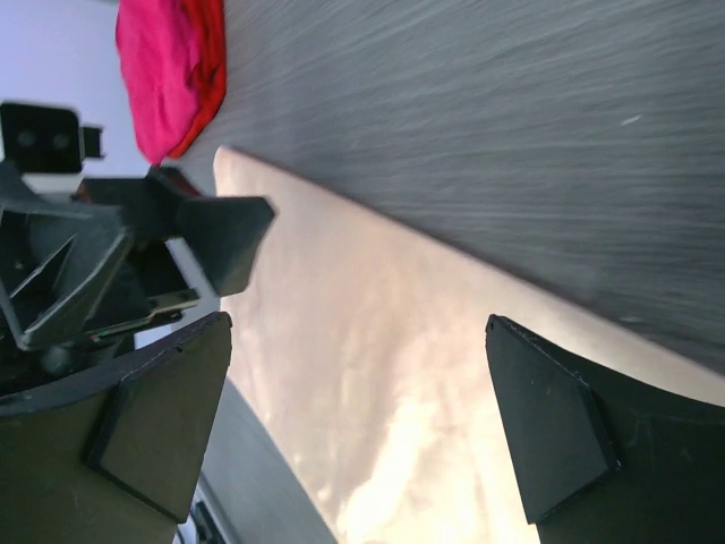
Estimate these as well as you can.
Prompt: Which has the larger depth value, the spot at pixel 264,329 or the spot at pixel 177,491? Answer in JSON.
Response: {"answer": "spot at pixel 264,329"}

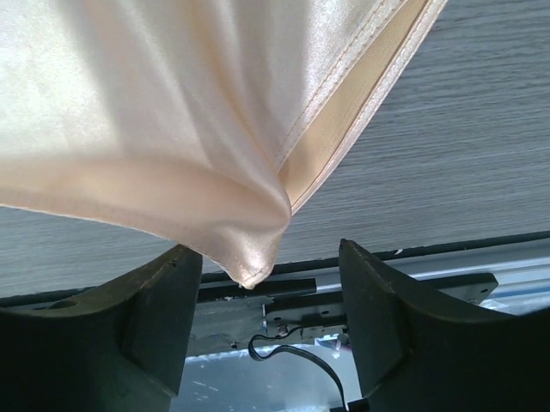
Prompt: Which has the larger depth value, the spot at pixel 263,317 or the spot at pixel 487,210? Answer in JSON.
Response: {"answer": "spot at pixel 263,317"}

